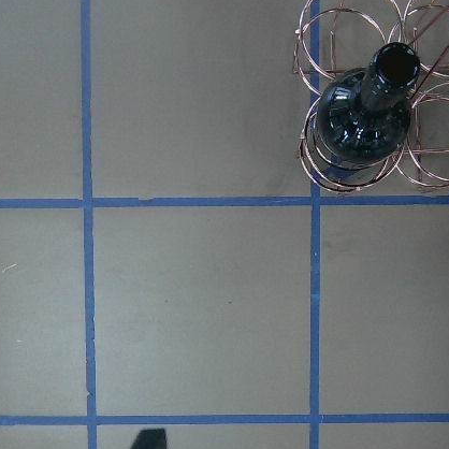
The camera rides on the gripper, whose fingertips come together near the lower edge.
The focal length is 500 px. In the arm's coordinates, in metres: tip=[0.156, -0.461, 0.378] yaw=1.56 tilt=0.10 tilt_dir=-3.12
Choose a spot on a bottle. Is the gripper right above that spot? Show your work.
Bottle: pixel (363, 109)
Spot straight below the gripper: (292, 307)
Gap right in the image ≈ 0.047 m
Gap up in the image ≈ 0.159 m
Image right, in the arm's axes = (cos(yaw), sin(yaw)) = (cos(1.56), sin(1.56)) = (0.011, 1.000)
Image up, in the arm's axes = (-sin(yaw), cos(yaw)) = (-1.000, 0.011)
Move = gap right * image right + gap up * image up = 0.047 * (0.011, 1.000) + 0.159 * (-1.000, 0.011) = (-0.158, 0.049) m
Target = tip + move = (0.156, -0.461) + (-0.158, 0.049) = (-0.002, -0.412) m
Distance to move = sqrt((-0.158)^2 + 0.049^2) = 0.165 m
Lined up (within 0.02 m)? 0.165 >= 0.02, so no
